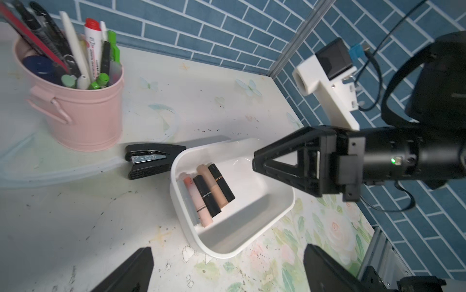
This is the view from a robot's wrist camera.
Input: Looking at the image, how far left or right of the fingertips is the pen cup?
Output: left: 172mm
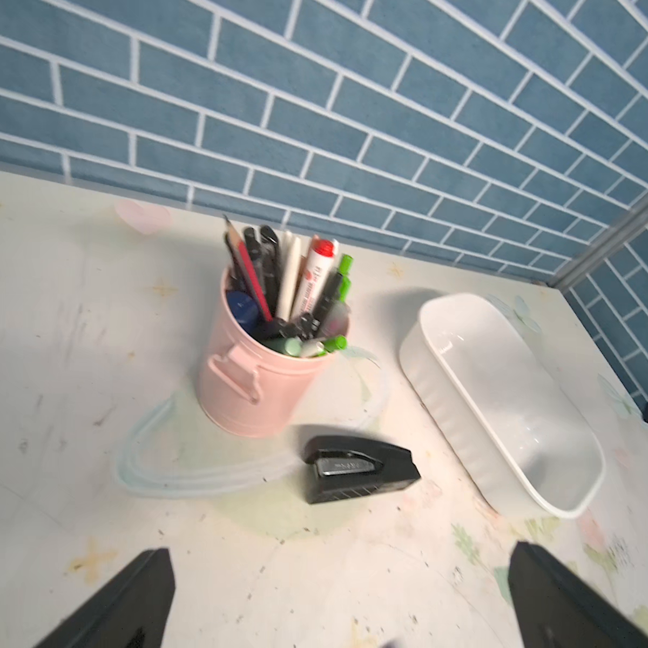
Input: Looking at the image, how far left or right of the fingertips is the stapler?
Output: right: 15mm
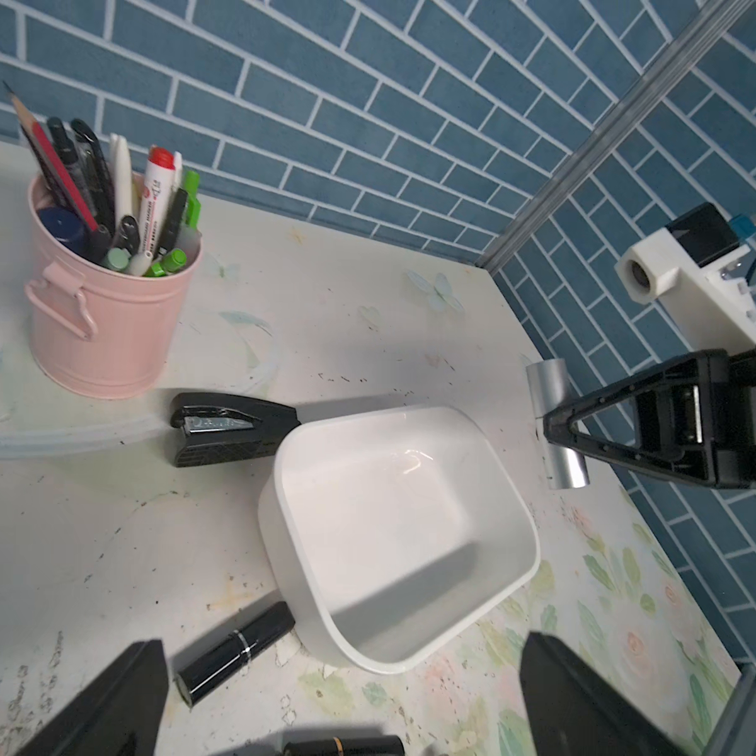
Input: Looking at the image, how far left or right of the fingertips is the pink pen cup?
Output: left: 141mm
